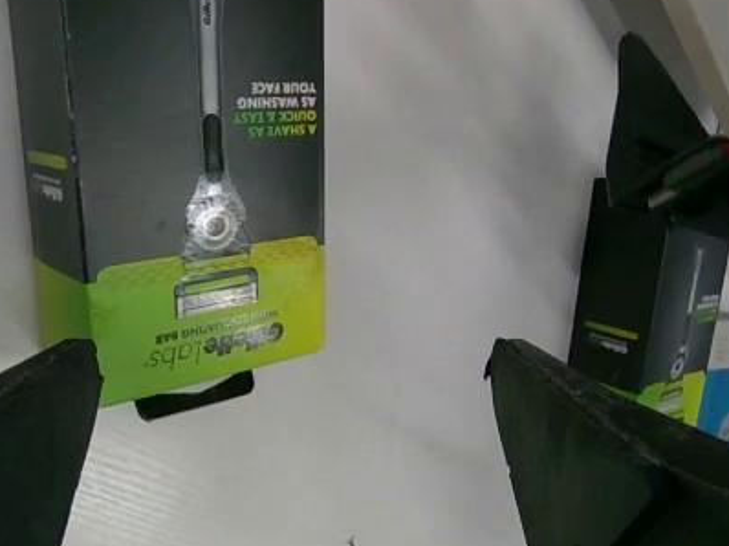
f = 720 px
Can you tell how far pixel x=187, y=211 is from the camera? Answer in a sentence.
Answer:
The distance from the camera to pixel x=187, y=211 is 236 mm.
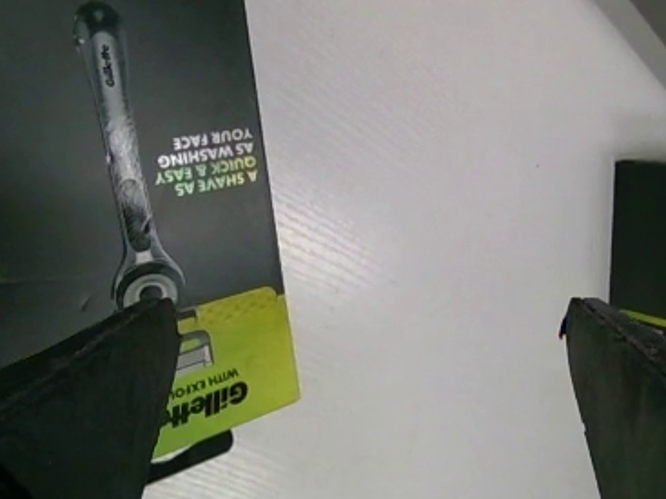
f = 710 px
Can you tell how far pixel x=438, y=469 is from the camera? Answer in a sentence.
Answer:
The distance from the camera to pixel x=438, y=469 is 394 mm.
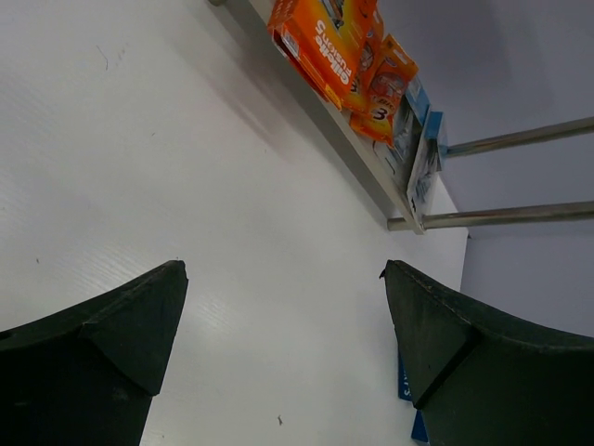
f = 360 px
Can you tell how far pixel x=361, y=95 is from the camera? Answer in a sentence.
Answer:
The distance from the camera to pixel x=361, y=95 is 460 mm.
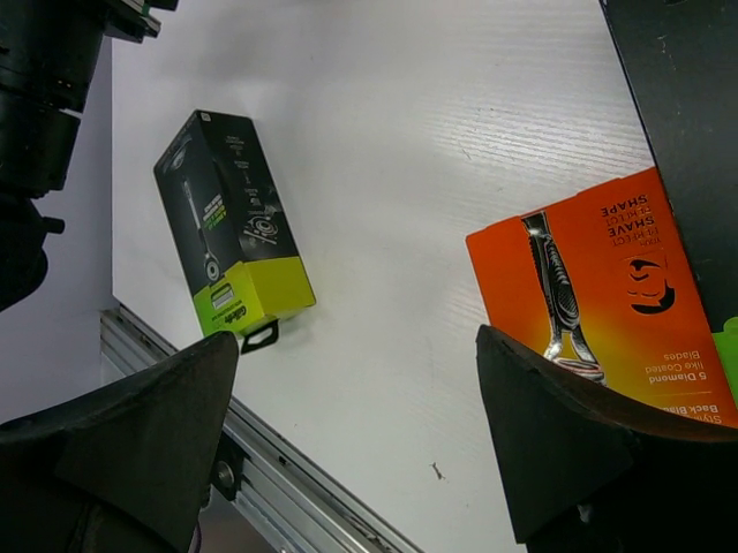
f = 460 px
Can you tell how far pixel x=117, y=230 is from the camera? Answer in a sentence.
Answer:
The distance from the camera to pixel x=117, y=230 is 645 mm.
